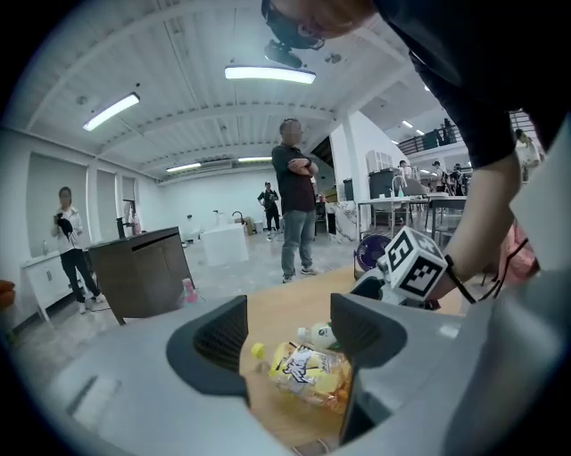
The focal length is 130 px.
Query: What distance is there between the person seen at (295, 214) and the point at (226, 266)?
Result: Approx. 167 centimetres
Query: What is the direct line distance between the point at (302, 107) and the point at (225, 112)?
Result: Approx. 161 centimetres
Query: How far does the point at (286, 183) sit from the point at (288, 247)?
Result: Approx. 56 centimetres
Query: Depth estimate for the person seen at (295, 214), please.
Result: Approx. 111 centimetres
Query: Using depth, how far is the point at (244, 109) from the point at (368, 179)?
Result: Approx. 264 centimetres
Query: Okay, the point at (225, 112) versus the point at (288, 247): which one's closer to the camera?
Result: The point at (288, 247)
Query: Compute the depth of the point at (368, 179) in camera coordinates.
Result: Approx. 208 centimetres
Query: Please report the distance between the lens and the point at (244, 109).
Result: Approx. 196 centimetres
